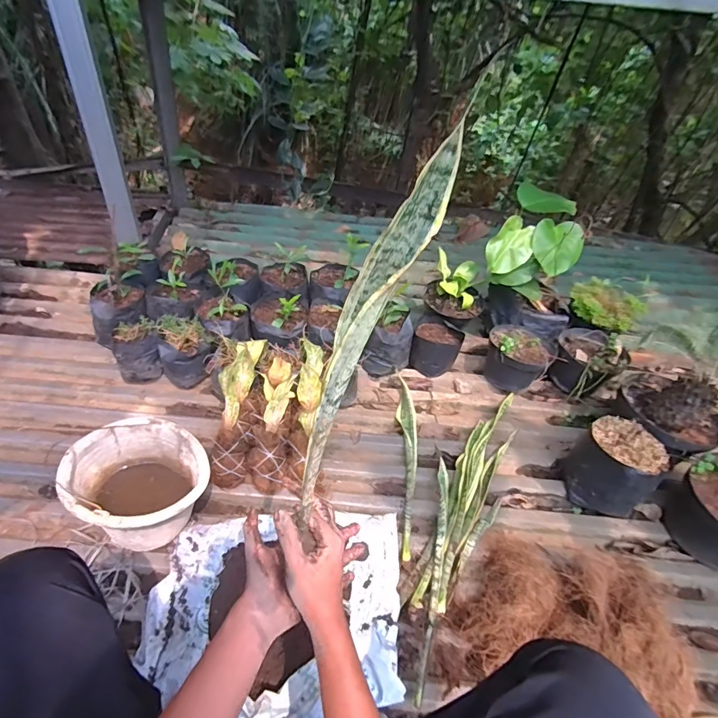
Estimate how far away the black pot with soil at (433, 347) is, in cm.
119.4
